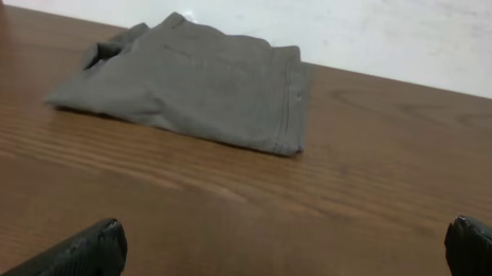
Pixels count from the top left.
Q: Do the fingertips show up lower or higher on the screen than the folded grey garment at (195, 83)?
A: Lower
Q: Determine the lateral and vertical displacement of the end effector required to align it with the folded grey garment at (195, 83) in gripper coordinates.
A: 4.5 in left / 3.1 in down
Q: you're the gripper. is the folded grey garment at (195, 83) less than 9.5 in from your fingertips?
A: No
